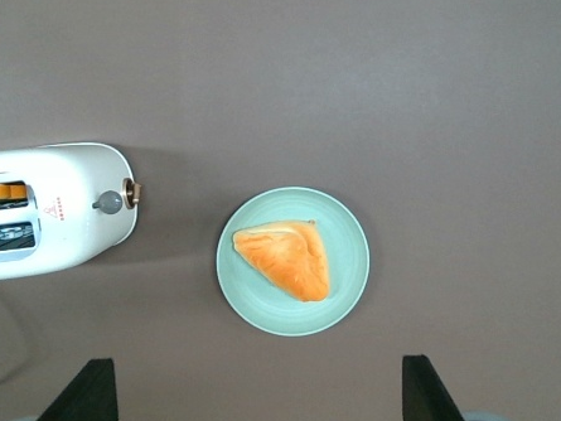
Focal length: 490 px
The button at pixel (134, 193) appears at a camera distance of 61 cm.
As far as I can tell, the plate at pixel (293, 259) is 62 cm from the camera.
As the crow flies, pixel (433, 222) to the plate at pixel (293, 259) is 20 cm.
Pixel (236, 342) has a depth from the camera of 68 cm.
The distance from the camera to pixel (120, 294) comes out to 67 cm.
The distance from the camera to pixel (383, 6) is 61 cm.
From the viewpoint of this photo, pixel (265, 82) is 63 cm away.
From where the picture was taken, pixel (433, 222) is about 65 cm away.
